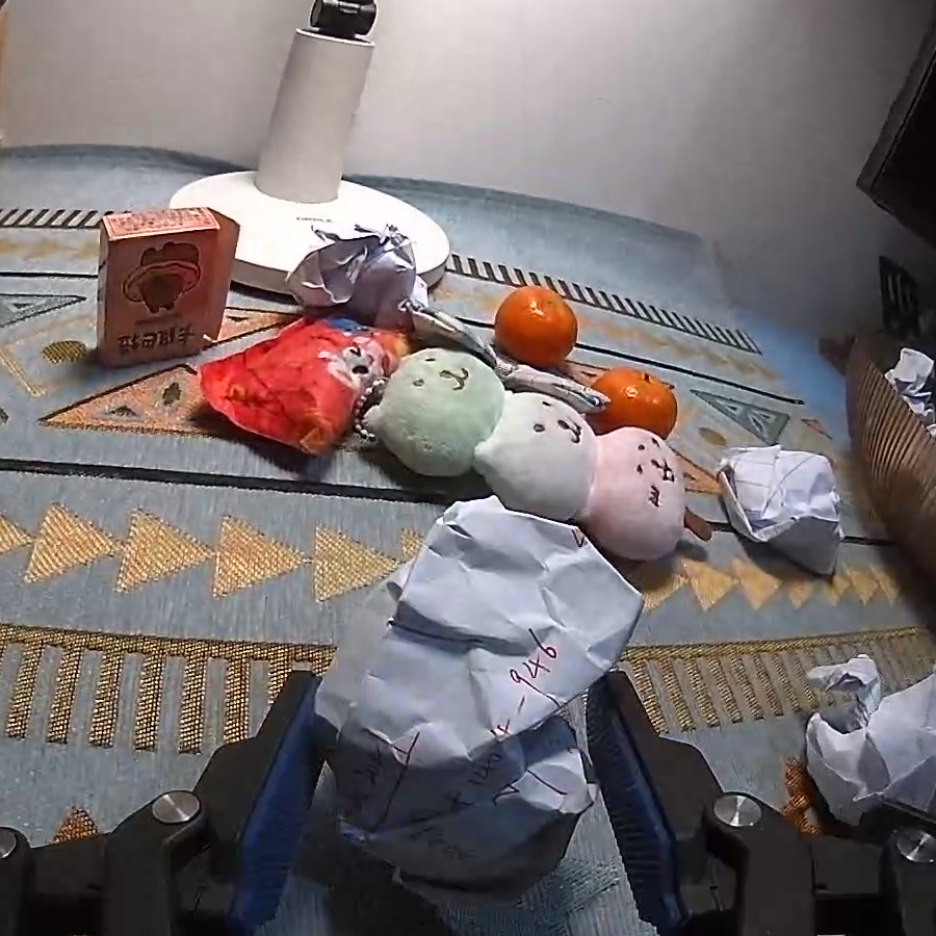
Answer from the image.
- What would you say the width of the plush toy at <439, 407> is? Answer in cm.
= 3.8
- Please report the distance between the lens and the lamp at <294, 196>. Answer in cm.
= 32.6
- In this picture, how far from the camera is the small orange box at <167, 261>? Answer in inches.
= 7.5
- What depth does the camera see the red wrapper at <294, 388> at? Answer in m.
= 0.199
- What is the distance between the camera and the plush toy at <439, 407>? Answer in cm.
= 20.4
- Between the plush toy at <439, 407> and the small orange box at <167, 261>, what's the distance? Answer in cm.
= 10.7
